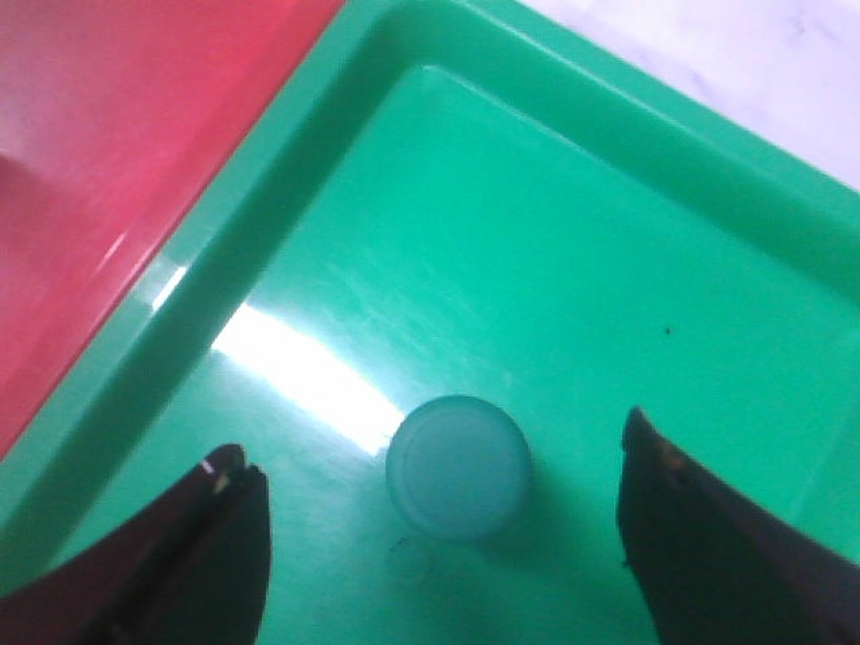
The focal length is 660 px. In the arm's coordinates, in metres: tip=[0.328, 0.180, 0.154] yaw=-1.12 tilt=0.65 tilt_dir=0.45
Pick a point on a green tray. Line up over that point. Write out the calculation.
Green tray: pixel (470, 207)
Going straight down, the gripper lands at: (442, 493)
Offset right in the picture ≈ 0.015 m
Offset up in the picture ≈ 0.112 m
Picture right, in the arm's axes = (cos(yaw), sin(yaw)) = (cos(-1.12), sin(-1.12)) = (0.436, -0.900)
Picture up, in the arm's axes = (-sin(yaw), cos(yaw)) = (0.900, 0.436)
Move = offset right × picture right + offset up × picture up = 0.015 × (0.436, -0.900) + 0.112 × (0.900, 0.436) = (0.107, 0.035) m
Goal = tip + move = (0.328, 0.180) + (0.107, 0.035) = (0.435, 0.215) m
Distance to move = √(0.107² + 0.035²) = 0.113 m
Lined up already (within 0.02 m)? 0.113 ≥ 0.02, so no
